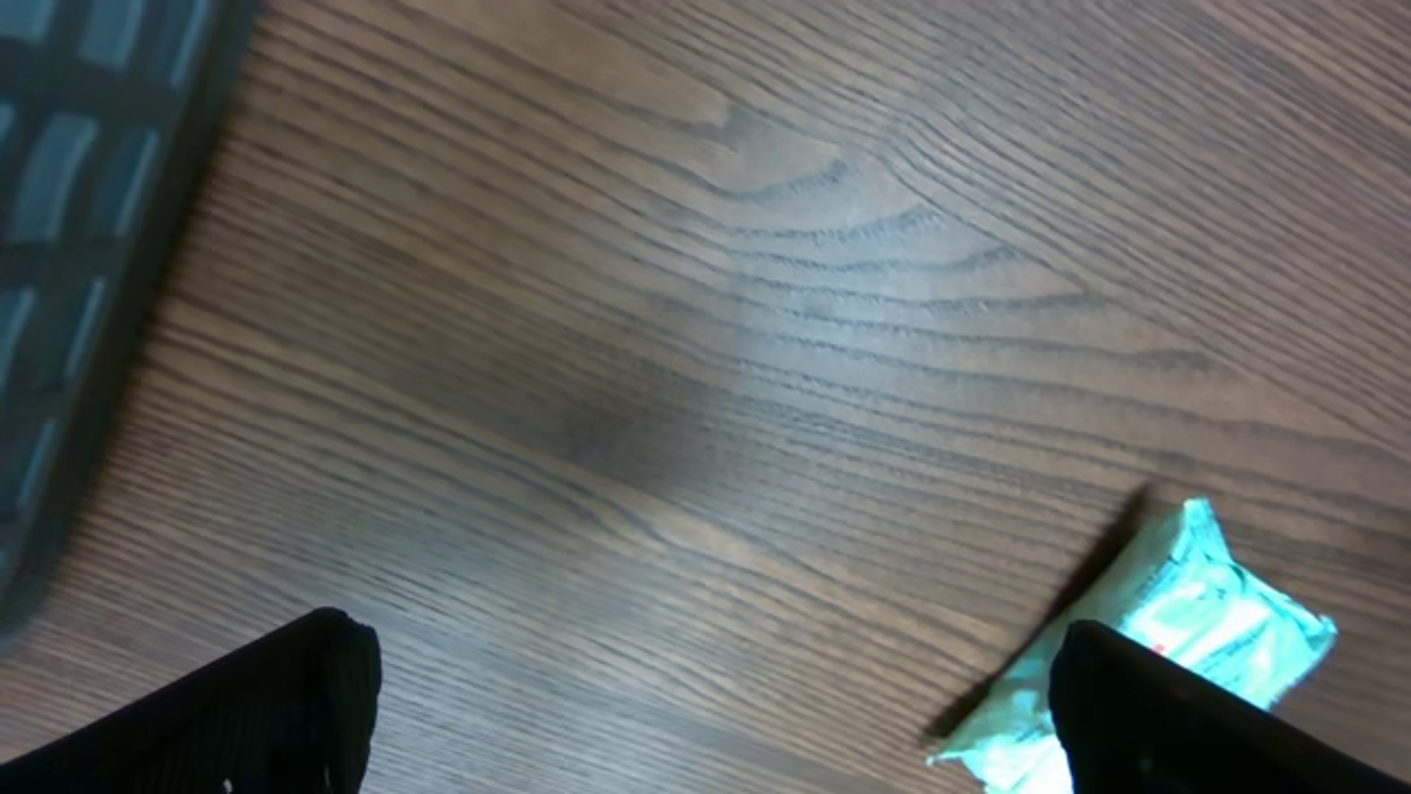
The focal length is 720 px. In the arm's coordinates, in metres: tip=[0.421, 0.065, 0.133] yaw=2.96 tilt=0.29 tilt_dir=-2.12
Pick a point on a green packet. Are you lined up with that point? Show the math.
Green packet: pixel (1178, 596)
Spot straight below the gripper: (659, 424)
Offset right in the image: about 0.168 m
Offset up in the image: about -0.055 m
Image right, in the arm's axes = (cos(yaw), sin(yaw)) = (cos(2.96), sin(2.96)) = (-0.984, 0.181)
Image up, in the arm's axes = (-sin(yaw), cos(yaw)) = (-0.181, -0.984)
Move = offset right * image right + offset up * image up = 0.168 * (-0.984, 0.181) + (-0.055) * (-0.181, -0.984) = (-0.155, 0.085) m
Goal = tip + move = (0.421, 0.065) + (-0.155, 0.085) = (0.266, 0.150) m
Length of the move = sqrt((-0.155)^2 + 0.085^2) = 0.177 m
Lined up (within 0.02 m)? 0.177 >= 0.02, so no
